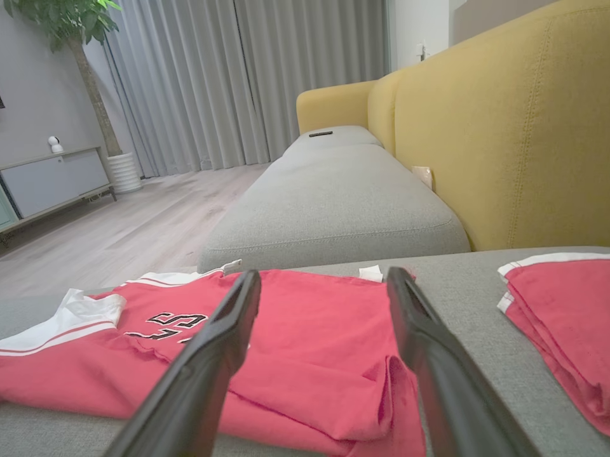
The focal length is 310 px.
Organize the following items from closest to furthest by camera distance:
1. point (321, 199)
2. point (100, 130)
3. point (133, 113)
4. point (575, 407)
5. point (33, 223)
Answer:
point (575, 407) → point (321, 199) → point (33, 223) → point (100, 130) → point (133, 113)

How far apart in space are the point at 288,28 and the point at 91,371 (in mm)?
3815

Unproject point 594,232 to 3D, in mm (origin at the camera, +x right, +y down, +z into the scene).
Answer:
(480, 5, 486)

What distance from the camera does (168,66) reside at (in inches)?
140.54

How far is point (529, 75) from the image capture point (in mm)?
448

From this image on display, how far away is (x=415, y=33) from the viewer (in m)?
2.188

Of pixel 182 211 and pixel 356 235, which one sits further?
pixel 182 211

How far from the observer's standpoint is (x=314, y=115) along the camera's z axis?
282.0cm

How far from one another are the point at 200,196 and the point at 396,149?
1.707 meters

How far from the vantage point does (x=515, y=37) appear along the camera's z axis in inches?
19.23

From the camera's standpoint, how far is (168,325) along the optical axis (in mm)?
317

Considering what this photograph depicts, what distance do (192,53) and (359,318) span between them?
3.984m

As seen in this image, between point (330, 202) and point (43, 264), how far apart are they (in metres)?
1.765

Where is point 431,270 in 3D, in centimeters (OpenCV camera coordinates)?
(14.9, 5.0, 35.9)

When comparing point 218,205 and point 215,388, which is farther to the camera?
point 218,205

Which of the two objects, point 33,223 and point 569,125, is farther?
point 33,223

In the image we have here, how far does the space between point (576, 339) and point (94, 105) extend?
3856 mm

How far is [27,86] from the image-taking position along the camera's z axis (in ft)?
8.441

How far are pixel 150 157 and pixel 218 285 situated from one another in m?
4.066

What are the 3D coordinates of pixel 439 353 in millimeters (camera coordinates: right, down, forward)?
(32, 29, 70)

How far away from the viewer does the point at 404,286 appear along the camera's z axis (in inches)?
3.71

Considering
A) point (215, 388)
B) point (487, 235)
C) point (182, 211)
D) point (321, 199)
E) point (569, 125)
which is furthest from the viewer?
point (182, 211)

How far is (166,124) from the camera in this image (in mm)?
3792
